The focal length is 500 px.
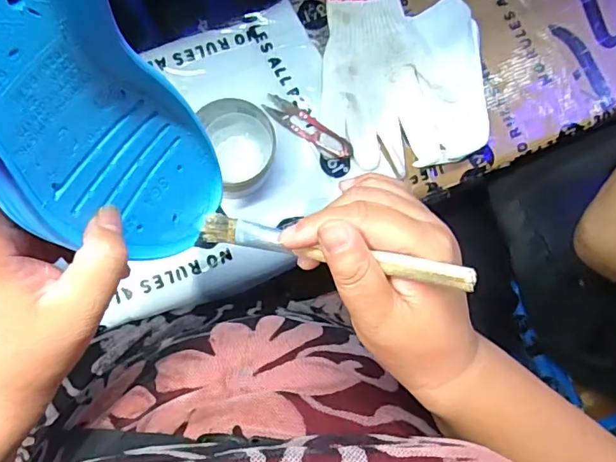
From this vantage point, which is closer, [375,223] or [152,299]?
[375,223]

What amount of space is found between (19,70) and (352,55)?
40.5 cm

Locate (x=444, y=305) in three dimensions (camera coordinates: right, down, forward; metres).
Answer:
(0.068, 0.037, 0.254)

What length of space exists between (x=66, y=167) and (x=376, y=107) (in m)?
0.371

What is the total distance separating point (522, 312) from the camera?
0.777m

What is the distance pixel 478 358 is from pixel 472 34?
379mm

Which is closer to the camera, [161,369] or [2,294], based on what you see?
[2,294]

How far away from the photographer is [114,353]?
1.503 feet

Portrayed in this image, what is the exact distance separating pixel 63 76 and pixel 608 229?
17.53 inches

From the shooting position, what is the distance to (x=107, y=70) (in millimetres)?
211

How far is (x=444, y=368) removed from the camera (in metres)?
0.261

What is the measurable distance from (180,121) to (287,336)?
6.61 inches

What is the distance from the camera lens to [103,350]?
0.458 metres

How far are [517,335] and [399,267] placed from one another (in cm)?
62.8

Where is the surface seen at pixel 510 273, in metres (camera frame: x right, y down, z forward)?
(0.306, 0.064, 0.783)

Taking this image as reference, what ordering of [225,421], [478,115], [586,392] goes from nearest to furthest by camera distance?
[225,421] → [478,115] → [586,392]

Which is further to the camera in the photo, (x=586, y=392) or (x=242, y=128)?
(x=586, y=392)

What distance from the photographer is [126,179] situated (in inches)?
9.91

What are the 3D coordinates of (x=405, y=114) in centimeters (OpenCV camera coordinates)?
(10.0, -12.1, 52.8)

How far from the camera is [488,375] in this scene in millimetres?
275

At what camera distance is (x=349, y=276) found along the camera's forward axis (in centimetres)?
23.5

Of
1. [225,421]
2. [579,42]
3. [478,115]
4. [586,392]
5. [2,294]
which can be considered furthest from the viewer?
[586,392]

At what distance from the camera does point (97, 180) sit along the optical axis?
23.5 cm
